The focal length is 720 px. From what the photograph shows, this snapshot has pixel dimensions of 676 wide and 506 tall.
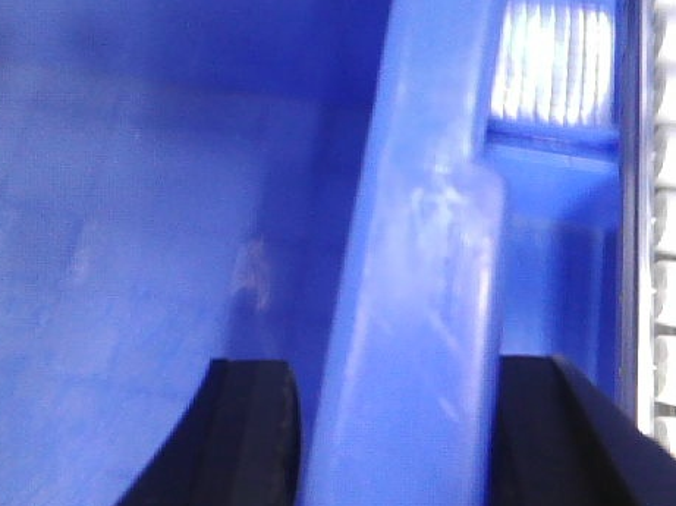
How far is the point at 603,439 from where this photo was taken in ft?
0.29

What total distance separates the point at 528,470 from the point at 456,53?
7.2 centimetres

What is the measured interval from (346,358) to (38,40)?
249 millimetres

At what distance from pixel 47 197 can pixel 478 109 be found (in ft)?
0.74

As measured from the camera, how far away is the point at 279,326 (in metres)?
0.28

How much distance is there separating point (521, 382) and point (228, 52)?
0.21 metres

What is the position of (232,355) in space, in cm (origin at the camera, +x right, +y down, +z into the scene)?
(-3.9, 3.8, 27.4)

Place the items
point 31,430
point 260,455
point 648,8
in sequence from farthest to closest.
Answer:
1. point 648,8
2. point 31,430
3. point 260,455

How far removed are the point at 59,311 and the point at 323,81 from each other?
135 millimetres

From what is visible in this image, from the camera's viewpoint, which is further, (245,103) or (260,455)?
(245,103)

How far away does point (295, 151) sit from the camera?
0.30m

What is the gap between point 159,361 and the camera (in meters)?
0.28

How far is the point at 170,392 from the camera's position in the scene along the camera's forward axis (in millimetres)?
271

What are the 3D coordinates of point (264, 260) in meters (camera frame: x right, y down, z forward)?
(-0.028, 0.003, 0.285)

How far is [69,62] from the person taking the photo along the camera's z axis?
30.9 cm

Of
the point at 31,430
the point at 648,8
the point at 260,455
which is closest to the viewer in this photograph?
the point at 260,455

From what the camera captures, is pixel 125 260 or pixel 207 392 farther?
pixel 125 260

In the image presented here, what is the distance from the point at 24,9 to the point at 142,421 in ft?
0.53

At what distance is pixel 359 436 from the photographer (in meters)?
0.10

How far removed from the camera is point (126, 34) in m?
0.28

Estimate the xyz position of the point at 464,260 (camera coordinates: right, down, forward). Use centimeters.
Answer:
(1.9, 0.1, 11.0)

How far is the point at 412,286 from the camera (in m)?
0.11

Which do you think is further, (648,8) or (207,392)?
(648,8)
